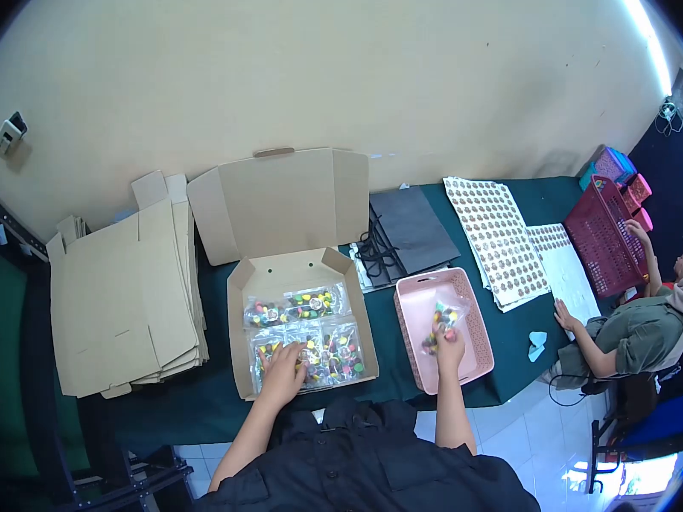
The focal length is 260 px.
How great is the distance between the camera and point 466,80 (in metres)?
0.62

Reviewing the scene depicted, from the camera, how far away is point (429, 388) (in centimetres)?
58.8

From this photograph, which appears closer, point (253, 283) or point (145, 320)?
point (145, 320)

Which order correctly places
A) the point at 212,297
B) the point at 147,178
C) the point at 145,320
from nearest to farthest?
the point at 145,320
the point at 147,178
the point at 212,297

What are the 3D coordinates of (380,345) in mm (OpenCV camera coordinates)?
(106, 242, 678)

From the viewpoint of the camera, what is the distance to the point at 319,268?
0.77m

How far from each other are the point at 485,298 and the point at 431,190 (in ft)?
1.42

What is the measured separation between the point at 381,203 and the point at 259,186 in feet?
1.29

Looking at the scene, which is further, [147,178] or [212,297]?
[212,297]

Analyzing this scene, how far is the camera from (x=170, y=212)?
0.53m

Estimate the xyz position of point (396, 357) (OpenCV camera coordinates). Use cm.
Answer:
(15.0, 27.6, 66.7)

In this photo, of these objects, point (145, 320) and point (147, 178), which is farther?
point (147, 178)

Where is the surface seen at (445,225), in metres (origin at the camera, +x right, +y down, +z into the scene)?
(0.354, -0.105, 0.838)

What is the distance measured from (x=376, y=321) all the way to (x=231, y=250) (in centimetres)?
46.4

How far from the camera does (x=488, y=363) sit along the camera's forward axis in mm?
608

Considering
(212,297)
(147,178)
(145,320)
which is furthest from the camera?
(212,297)

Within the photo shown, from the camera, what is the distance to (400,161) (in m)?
0.81

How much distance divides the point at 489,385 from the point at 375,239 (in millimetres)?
557

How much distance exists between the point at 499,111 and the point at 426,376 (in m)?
0.88

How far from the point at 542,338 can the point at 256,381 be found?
912 mm

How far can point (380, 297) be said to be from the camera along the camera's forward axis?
2.409 ft

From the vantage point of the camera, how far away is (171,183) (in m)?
0.54

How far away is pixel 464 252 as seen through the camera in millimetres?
796
